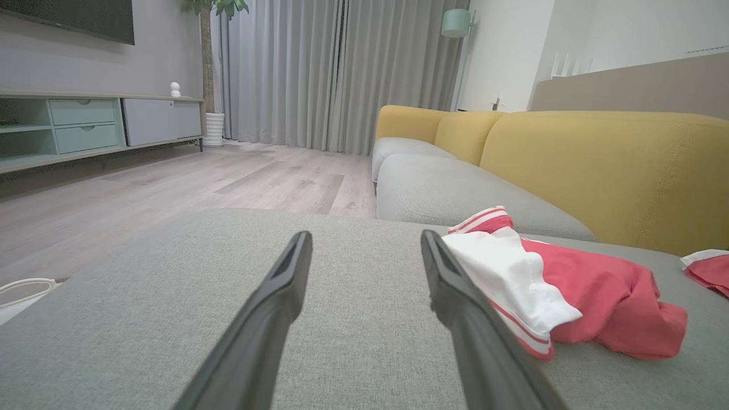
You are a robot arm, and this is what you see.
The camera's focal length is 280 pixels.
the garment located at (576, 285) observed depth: 26.2 cm
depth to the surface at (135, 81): 220.4 cm
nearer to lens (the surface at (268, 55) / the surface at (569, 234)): the surface at (569, 234)
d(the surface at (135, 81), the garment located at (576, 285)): 308.6 cm
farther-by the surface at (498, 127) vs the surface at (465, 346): 147.0 cm
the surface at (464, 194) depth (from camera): 81.7 cm
